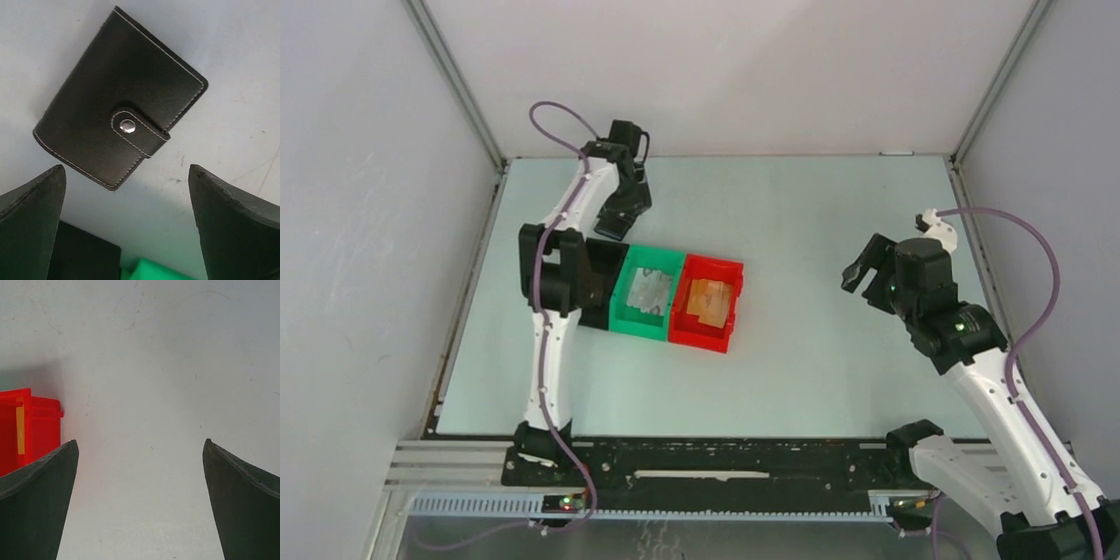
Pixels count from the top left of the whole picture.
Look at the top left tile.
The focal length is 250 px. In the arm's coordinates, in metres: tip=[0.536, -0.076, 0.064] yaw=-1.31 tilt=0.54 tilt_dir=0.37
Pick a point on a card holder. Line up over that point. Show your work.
Card holder: at (119, 99)
Going straight down, the gripper lands at: (129, 154)
Gap right in the image ≈ -0.006 m
Gap up in the image ≈ 0.039 m
Image right, in the arm's axes = (cos(yaw), sin(yaw)) = (cos(-1.31), sin(-1.31)) = (0.258, -0.966)
Image up, in the arm's axes = (-sin(yaw), cos(yaw)) = (0.966, 0.258)
Move = gap right * image right + gap up * image up = -0.006 * (0.258, -0.966) + 0.039 * (0.966, 0.258) = (0.036, 0.016) m
Target = tip + move = (0.536, -0.076) + (0.036, 0.016) = (0.572, -0.060) m
Distance to move = sqrt(0.036^2 + 0.016^2) = 0.039 m
Lined up before the move (within 0.02 m)? 0.039 >= 0.02, so no
